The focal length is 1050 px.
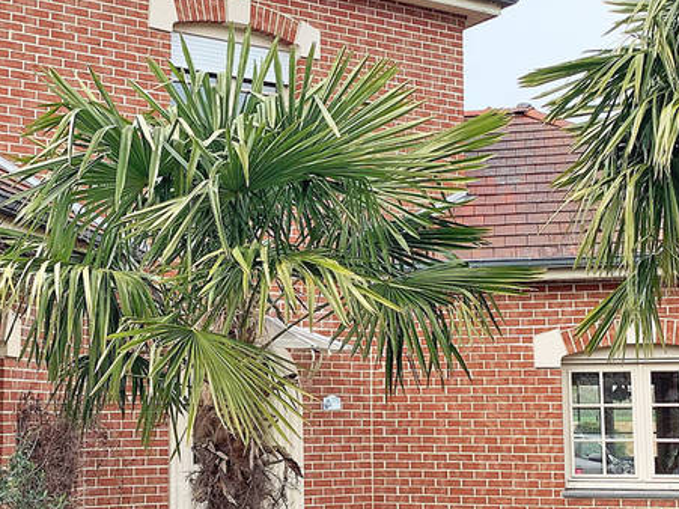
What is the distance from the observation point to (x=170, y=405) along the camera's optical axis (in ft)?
18.4

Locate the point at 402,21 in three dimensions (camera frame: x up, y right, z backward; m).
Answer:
(2.67, 0.70, -12.30)

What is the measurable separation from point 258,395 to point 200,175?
1286 mm

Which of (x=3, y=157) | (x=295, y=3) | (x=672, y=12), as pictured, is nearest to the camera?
(x=672, y=12)

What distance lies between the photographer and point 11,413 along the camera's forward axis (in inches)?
326

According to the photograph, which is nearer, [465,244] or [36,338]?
[36,338]

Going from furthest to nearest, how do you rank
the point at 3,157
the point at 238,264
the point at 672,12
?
the point at 3,157
the point at 672,12
the point at 238,264

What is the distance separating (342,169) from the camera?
5.41 metres

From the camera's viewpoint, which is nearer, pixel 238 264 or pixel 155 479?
pixel 238 264

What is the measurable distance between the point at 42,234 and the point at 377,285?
204 centimetres

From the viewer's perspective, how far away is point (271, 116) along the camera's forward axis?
5.36 m

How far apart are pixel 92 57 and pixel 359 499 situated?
556 cm

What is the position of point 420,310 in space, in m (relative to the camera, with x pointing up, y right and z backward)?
(-0.31, 0.44, -5.84)

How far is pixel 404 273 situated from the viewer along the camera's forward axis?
630 centimetres

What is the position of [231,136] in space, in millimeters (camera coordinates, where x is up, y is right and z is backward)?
(597, -553, -5295)

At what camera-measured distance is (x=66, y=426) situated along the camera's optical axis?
26.7 ft

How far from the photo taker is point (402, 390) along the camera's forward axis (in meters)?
11.4

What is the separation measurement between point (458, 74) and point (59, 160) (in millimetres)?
7811

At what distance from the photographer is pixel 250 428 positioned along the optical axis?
16.3 feet

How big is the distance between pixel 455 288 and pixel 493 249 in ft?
19.5

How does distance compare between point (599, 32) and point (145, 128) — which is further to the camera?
point (599, 32)

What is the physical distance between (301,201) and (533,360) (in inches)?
267

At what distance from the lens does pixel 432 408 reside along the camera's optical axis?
11.9 metres
